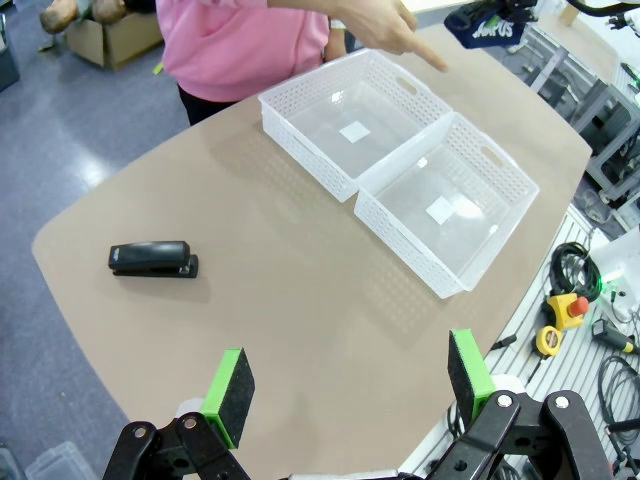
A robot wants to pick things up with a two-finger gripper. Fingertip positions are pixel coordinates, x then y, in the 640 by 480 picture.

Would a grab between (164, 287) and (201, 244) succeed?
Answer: Yes

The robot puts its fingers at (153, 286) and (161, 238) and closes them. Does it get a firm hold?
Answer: Yes

